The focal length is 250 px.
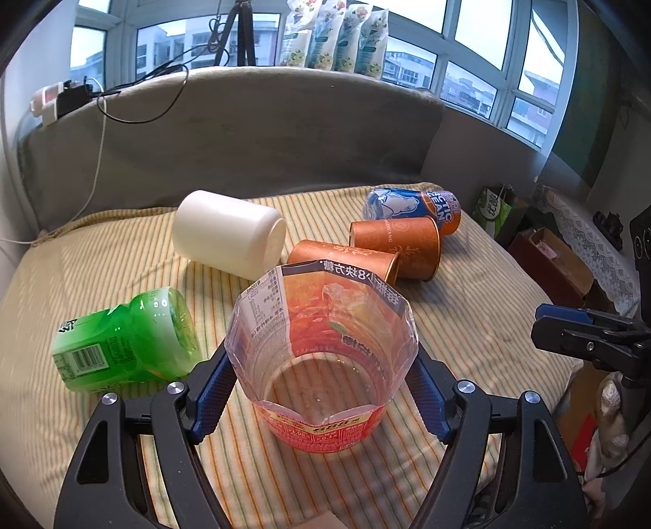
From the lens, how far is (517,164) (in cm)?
57.9

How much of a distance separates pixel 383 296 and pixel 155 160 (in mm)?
373

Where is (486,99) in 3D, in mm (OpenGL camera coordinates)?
(1154, 1199, -1148)

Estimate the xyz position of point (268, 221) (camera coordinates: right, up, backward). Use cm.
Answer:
(-4.3, 4.1, -20.2)

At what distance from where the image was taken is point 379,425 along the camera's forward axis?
152mm

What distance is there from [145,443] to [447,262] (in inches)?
14.35

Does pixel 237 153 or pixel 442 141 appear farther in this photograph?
pixel 442 141

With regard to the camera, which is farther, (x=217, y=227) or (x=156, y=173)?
(x=156, y=173)

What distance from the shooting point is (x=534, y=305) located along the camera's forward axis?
24.9 centimetres

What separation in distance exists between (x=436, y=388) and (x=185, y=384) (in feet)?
0.283

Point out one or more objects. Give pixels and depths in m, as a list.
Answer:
- green cup [121,342]: 0.116 m
- red-orange label [315,315]: 0.129 m
- white cup [228,234]: 0.195 m
- grey headboard [243,134]: 0.325 m

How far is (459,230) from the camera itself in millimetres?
346

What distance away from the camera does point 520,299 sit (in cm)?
25.6

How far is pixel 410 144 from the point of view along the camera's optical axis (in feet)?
1.433

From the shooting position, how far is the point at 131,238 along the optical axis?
9.98 inches

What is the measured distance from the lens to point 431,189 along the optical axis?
0.431m

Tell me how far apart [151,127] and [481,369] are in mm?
498

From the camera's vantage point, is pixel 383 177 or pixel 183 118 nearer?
pixel 183 118
